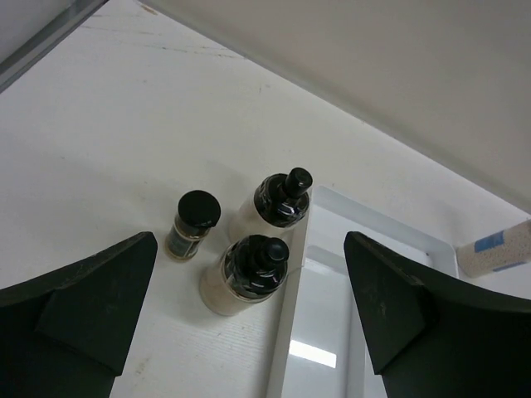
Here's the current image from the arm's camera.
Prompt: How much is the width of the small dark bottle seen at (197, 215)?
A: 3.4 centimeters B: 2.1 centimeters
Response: A

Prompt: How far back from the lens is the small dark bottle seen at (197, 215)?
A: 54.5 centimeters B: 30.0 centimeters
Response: B

